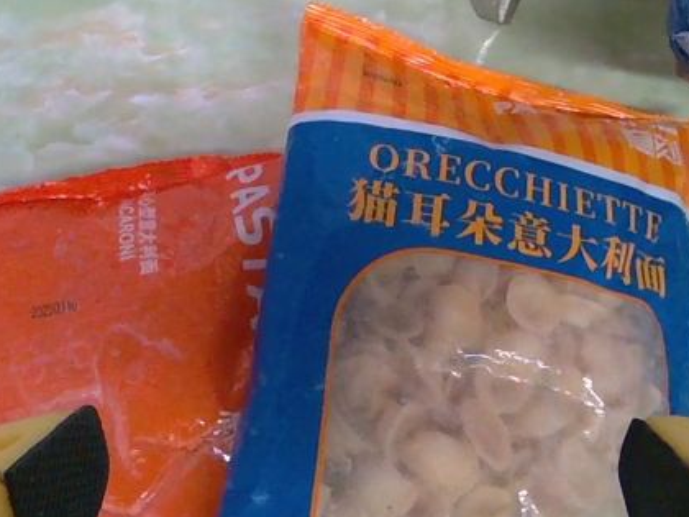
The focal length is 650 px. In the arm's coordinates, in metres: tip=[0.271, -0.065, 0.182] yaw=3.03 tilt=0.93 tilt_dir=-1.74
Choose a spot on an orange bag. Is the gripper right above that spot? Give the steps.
Orange bag: at (104, 306)
Spot straight below the gripper: (337, 450)
Error right in the picture ≈ -0.083 m
Error up in the picture ≈ 0.048 m
Picture right, in the arm's axes = (cos(yaw), sin(yaw)) = (cos(3.03), sin(3.03)) = (-0.994, 0.111)
Picture up, in the arm's axes = (-sin(yaw), cos(yaw)) = (-0.111, -0.994)
Move = error right * picture right + error up * picture up = -0.083 * (-0.994, 0.111) + 0.048 * (-0.111, -0.994) = (0.077, -0.057) m
Goal = tip + move = (0.271, -0.065) + (0.077, -0.057) = (0.348, -0.122) m
Length of the move = sqrt(0.077^2 + (-0.057)^2) = 0.096 m
Lined up (within 0.02 m)? 0.096 >= 0.02, so no
